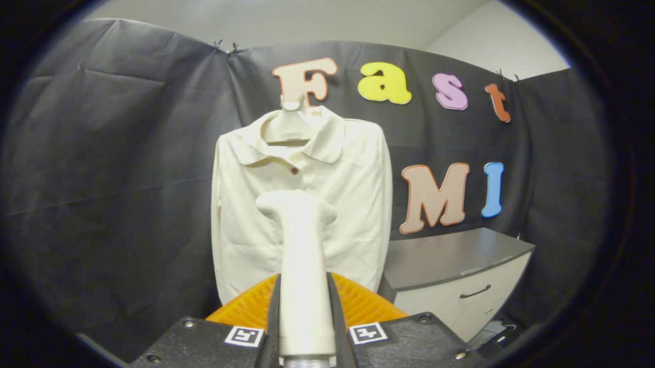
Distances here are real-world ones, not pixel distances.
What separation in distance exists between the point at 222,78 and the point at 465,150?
1.110 metres

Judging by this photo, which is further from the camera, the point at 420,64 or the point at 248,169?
the point at 420,64

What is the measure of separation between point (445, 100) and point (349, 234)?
0.824 meters

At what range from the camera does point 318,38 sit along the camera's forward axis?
30.47 inches

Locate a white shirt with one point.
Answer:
(253, 207)

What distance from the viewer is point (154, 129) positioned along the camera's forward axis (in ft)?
1.411

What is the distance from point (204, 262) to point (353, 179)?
1.767 ft

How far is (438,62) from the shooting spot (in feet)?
2.480

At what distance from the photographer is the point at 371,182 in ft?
1.379

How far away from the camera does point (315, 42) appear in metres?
0.756

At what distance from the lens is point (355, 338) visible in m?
0.055

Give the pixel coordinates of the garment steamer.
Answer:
(301, 257)

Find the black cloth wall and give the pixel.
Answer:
[108, 162]

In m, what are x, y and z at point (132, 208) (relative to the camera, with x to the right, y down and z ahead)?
(-0.501, 0.069, 0.355)

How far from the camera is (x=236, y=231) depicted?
41.7 centimetres

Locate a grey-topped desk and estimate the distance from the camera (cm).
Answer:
[450,257], 48.0 cm

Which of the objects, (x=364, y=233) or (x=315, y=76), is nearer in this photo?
(x=364, y=233)

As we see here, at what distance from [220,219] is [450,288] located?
0.569m

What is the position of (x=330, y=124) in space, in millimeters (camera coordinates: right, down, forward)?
(8, -149, 434)

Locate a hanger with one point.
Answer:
(291,119)

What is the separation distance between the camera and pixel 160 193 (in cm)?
44.8
